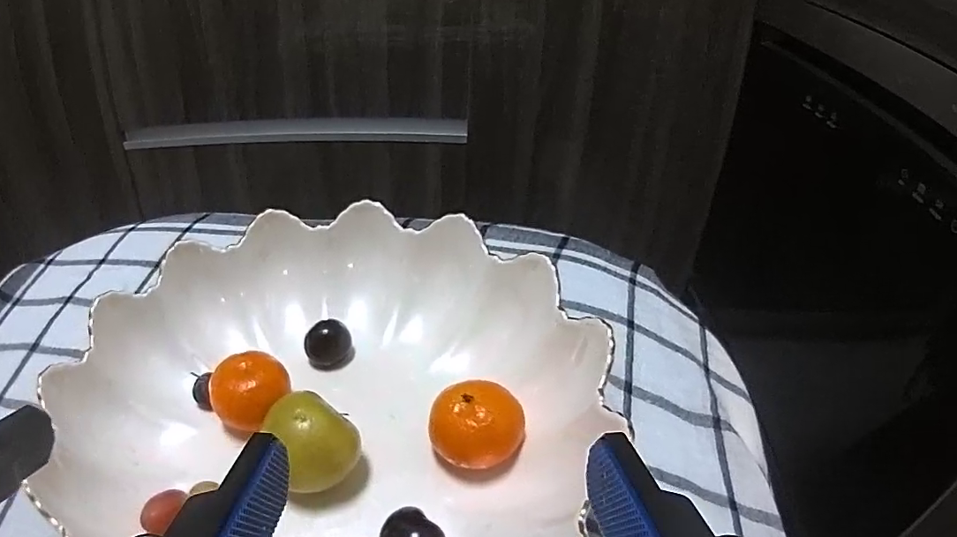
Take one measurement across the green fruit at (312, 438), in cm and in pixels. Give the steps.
Physical size ≈ 4.8 cm
Opposite edges: (291, 391), (335, 486)
Size in the image = √((335 - 291)² + (486 - 391)²) = 105 px
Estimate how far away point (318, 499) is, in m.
0.25
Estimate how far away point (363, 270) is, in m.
0.34
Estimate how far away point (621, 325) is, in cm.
34.4
